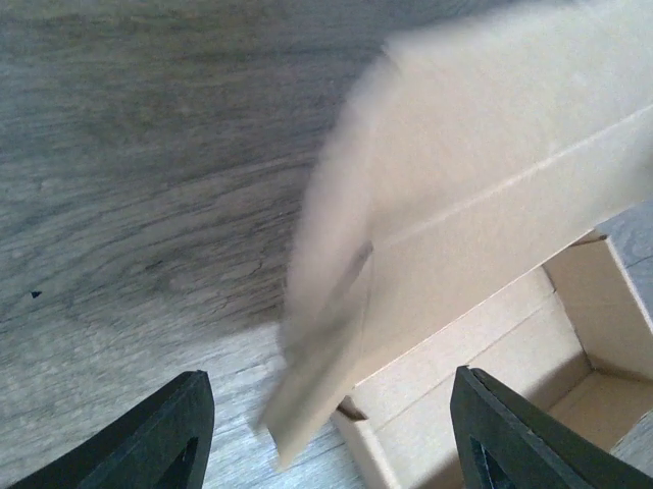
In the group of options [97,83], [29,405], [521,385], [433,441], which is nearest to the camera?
[29,405]

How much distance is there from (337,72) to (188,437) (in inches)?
8.94

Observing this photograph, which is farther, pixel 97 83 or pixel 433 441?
pixel 433 441

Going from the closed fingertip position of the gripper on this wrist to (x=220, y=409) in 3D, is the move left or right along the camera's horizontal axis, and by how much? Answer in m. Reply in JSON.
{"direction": "left", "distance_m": 0.055}

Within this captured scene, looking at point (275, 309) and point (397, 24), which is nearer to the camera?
point (275, 309)

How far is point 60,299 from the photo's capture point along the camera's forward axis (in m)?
0.18

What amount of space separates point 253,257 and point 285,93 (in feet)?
0.33

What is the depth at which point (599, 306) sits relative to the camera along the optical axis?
25.0 cm

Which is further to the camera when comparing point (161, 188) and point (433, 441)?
point (433, 441)

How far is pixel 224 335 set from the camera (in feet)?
0.67

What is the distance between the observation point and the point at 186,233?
0.672 feet

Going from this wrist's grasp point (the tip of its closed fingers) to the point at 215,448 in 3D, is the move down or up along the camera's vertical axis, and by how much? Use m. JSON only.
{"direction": "down", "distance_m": 0.063}

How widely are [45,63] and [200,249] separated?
119 millimetres

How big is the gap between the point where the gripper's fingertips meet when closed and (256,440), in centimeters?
12.7

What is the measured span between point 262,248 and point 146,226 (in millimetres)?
59

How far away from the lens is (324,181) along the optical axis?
0.770 feet

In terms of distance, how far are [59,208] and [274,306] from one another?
11.4 centimetres

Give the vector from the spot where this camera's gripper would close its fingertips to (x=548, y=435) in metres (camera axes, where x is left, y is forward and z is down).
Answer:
(-0.033, -0.035, -0.006)

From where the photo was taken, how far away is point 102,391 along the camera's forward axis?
0.18 metres

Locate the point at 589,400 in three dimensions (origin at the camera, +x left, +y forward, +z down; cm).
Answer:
(-16.4, 25.1, 9.7)

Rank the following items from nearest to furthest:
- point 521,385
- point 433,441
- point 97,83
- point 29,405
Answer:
point 29,405 → point 97,83 → point 433,441 → point 521,385

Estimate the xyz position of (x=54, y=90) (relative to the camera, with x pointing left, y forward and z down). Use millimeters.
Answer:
(137, 196, -78)

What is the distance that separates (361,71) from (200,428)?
0.23 m

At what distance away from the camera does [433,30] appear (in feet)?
0.92

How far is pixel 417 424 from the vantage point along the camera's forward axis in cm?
22.8

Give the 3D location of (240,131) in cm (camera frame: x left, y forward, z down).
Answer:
(5.0, 22.3, -6.5)

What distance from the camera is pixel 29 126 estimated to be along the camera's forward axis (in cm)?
19.0
